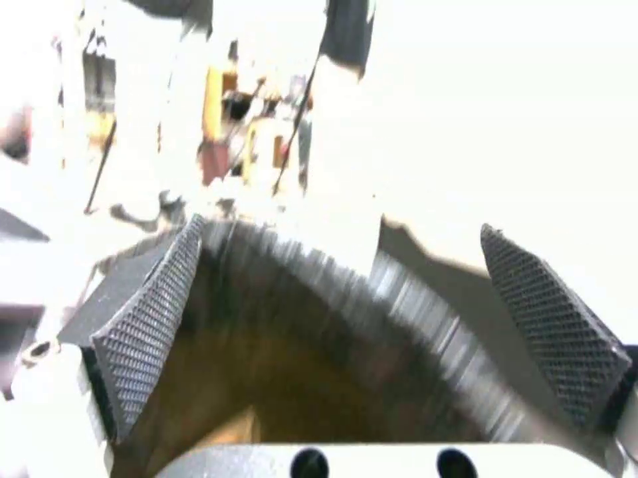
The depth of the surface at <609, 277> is 27 centimetres.
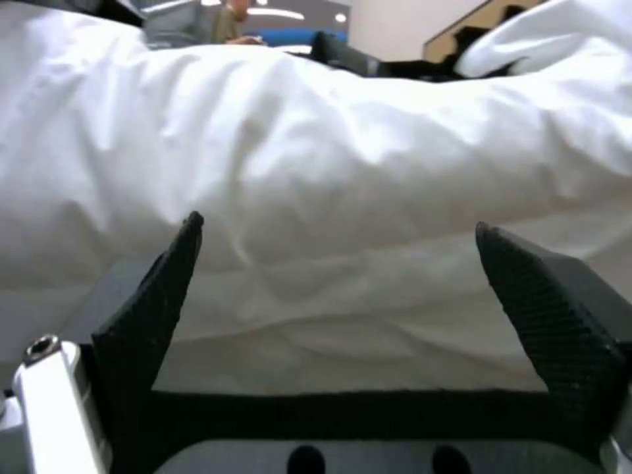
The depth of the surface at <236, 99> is 23 centimetres.
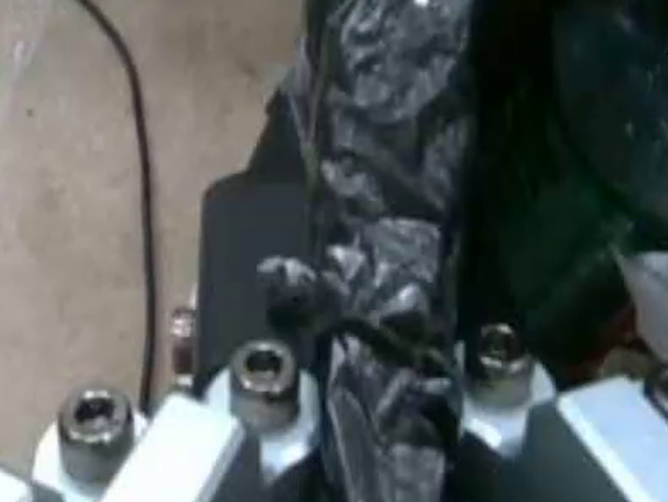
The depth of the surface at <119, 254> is 52 centimetres.
